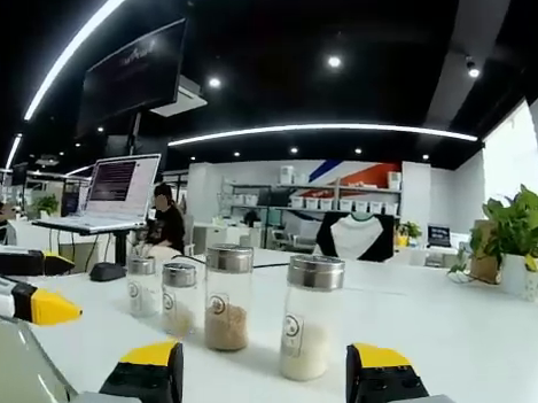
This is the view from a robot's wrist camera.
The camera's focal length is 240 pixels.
<question>8.9 cm of clearance, enough for the jar at [227, 261]? Answer in JSON.</question>
<answer>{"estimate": true}</answer>
<question>Between the laptop at [121, 188] and the jar at [227, 261], which is nearer the lens? Answer in JSON.</question>
<answer>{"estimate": "jar"}</answer>
<question>Estimate the camera's range to the seasoning bottle at [179, 274]. In centimetres, please. Answer in JSON.</question>
<answer>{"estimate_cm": 28.5}</answer>
